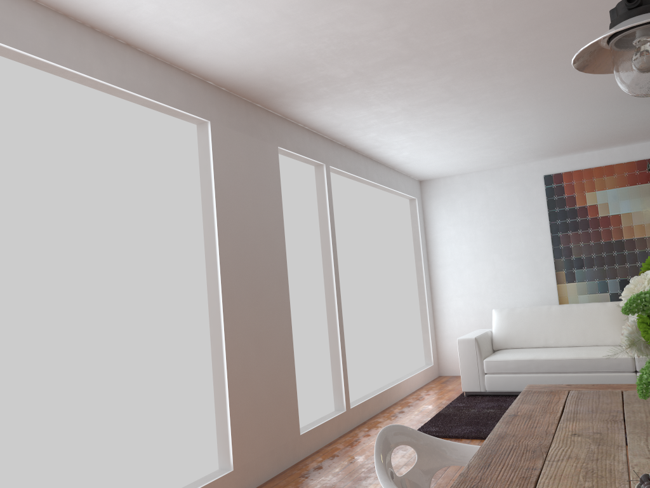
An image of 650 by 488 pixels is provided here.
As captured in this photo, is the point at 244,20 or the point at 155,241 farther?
the point at 155,241

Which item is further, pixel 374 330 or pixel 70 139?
pixel 374 330

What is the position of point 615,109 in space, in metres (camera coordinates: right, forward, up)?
(2.49, 4.83, 1.15)

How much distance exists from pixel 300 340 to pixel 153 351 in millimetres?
2133

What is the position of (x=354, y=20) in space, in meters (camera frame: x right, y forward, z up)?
(0.15, 2.85, 1.13)

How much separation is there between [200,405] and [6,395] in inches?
94.3

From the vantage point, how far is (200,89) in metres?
3.42

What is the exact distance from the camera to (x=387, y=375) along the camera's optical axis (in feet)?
27.5

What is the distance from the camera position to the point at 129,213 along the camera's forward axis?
797 centimetres

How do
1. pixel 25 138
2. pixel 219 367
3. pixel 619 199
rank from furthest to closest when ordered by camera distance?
1. pixel 25 138
2. pixel 619 199
3. pixel 219 367

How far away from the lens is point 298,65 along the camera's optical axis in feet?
11.0

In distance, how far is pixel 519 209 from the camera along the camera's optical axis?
6775 mm

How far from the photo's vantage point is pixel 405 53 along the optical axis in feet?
10.9

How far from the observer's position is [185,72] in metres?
3.31

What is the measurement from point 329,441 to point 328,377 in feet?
13.3

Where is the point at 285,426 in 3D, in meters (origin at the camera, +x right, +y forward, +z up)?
(-0.27, 3.83, -1.24)

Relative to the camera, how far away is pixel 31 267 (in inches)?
280

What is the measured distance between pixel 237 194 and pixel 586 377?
11.8 ft

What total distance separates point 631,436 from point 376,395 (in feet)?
13.2

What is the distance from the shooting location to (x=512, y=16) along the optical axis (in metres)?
2.96

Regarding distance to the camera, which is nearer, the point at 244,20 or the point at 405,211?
the point at 244,20

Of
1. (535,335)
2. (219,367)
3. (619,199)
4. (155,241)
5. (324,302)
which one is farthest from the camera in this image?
(324,302)

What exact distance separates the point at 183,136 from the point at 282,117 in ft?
14.4
